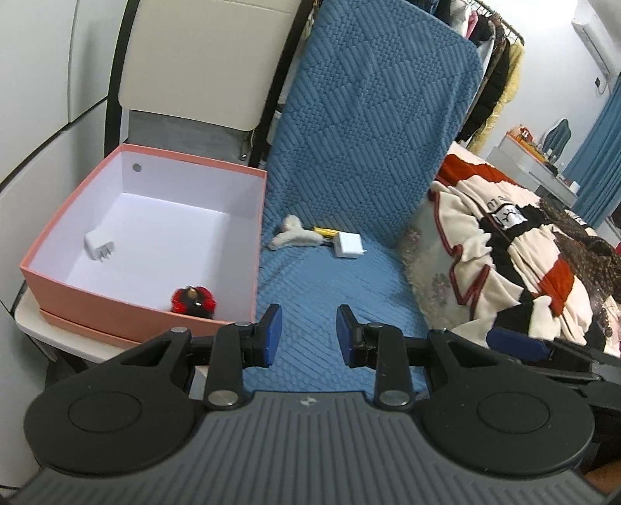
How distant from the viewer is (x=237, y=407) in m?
0.058

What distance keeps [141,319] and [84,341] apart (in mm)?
140

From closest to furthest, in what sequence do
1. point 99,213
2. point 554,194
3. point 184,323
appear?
point 184,323
point 99,213
point 554,194

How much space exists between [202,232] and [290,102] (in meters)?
0.291

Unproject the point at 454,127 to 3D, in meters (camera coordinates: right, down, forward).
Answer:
(0.305, -0.241, 0.525)

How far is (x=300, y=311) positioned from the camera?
18.89 inches

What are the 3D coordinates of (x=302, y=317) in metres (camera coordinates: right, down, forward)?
(-0.012, 0.124, 0.472)

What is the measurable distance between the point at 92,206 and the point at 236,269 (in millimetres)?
292

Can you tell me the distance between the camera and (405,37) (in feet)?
1.360

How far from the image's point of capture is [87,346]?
0.971ft

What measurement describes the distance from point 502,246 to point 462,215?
0.117 meters

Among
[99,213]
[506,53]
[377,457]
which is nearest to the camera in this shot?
[377,457]

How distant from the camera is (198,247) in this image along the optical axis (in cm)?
50.5

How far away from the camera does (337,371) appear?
1.366ft

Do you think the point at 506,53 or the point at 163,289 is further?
the point at 506,53

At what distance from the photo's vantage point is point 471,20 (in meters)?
1.025

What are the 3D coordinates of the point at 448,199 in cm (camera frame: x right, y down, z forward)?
(31.7, -9.8, 60.7)

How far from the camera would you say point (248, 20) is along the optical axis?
0.383 meters

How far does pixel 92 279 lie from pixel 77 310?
0.404 feet

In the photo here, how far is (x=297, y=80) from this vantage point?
17.66 inches

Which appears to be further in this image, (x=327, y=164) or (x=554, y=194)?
(x=554, y=194)

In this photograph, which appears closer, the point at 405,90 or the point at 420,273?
the point at 405,90

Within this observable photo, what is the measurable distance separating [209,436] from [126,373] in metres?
0.032
